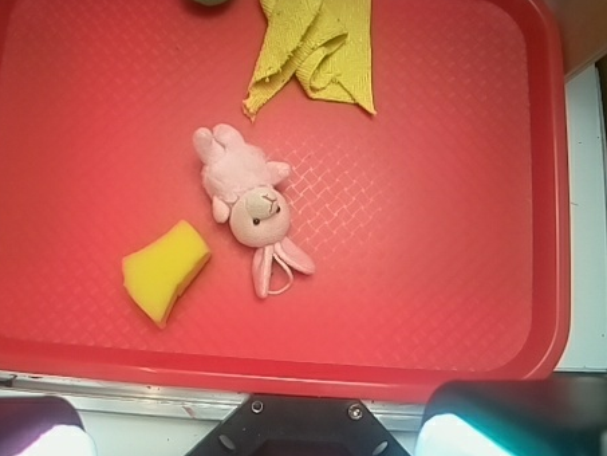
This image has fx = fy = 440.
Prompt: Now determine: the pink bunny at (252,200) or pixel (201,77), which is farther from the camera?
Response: pixel (201,77)

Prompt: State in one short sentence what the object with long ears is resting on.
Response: The pink bunny is lying on a red tray.

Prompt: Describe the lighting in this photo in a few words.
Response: Bright, with a soft glare near the middle.

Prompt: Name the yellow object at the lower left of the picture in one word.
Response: Sponge

